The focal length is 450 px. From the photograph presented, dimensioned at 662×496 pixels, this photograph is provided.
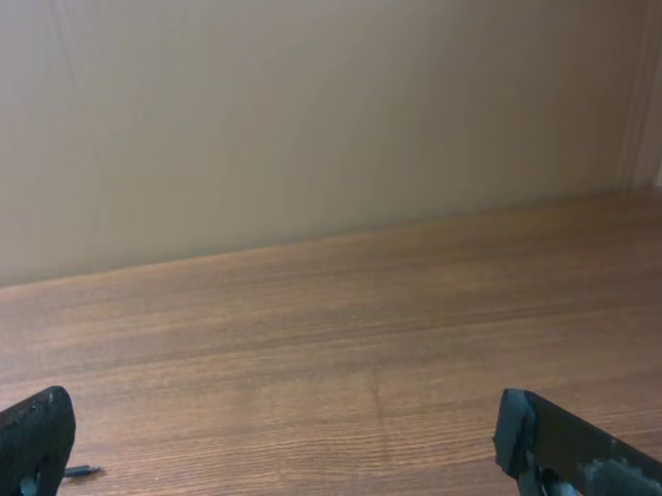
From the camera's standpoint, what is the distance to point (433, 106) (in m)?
0.60

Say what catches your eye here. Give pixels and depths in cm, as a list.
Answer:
- plain beige wall (268,124): 57.7 cm

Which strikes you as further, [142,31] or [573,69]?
[573,69]

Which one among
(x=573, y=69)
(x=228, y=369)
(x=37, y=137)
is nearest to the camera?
(x=228, y=369)

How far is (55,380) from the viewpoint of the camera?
40.4cm

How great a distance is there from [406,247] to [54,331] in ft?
1.42

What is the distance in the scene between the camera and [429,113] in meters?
0.60

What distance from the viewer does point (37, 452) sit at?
0.08m

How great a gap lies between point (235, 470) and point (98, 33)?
0.50 m

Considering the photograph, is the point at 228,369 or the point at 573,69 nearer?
the point at 228,369

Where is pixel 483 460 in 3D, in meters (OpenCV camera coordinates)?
(0.097, 0.136, 0.294)

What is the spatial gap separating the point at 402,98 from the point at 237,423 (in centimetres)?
44.3

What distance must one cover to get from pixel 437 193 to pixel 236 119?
29.8 cm

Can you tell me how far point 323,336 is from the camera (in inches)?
16.85

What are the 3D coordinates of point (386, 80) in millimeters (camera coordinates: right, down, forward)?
(70, -213, 575)

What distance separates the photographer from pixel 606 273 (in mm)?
479

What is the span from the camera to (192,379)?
0.39m

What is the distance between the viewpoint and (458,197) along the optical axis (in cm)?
65.7
